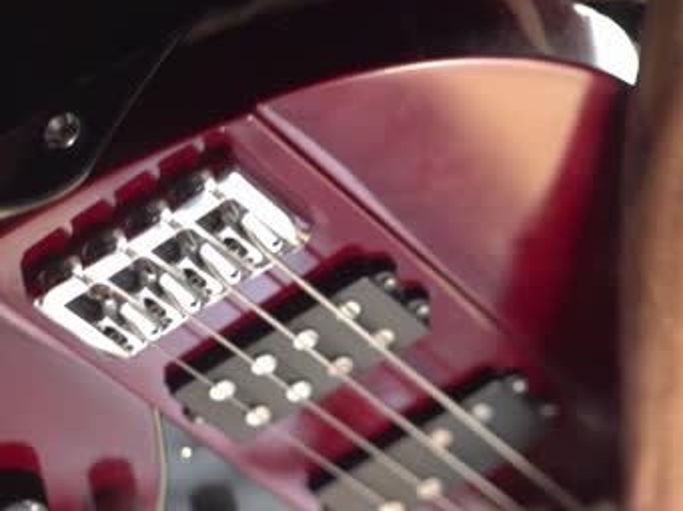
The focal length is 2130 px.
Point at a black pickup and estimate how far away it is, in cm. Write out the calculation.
Location: (299, 359)
Edge pixels: (185, 407), (421, 299)
Size in pixels = sqrt((421 - 185)^2 + (407 - 299)^2) = 260 px
Actual size ≈ 8.4 cm
Depth = focal length * actual size / size in pixels = 2130 * 8.4 / 260 = 68.8 cm
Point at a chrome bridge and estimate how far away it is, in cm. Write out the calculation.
Location: (167, 263)
Edge pixels: (55, 321), (279, 205)
Size in pixels = sqrt((279 - 55)^2 + (321 - 205)^2) = 252 px
Actual size ≈ 7.5 cm
Depth = focal length * actual size / size in pixels = 2130 * 7.5 / 252 = 63.4 cm
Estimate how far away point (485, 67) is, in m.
0.63
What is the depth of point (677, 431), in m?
0.70
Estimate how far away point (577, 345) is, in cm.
72.3
